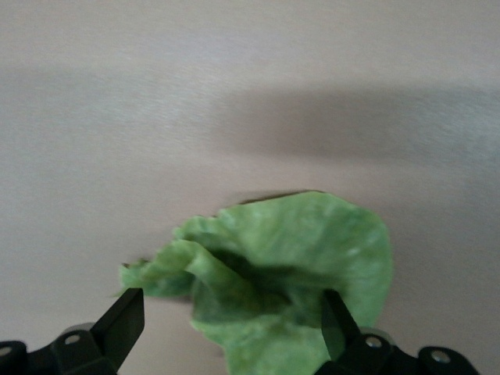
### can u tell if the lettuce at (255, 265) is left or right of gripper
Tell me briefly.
To bring the tool in line with the lettuce at (255, 265), nudge it right.

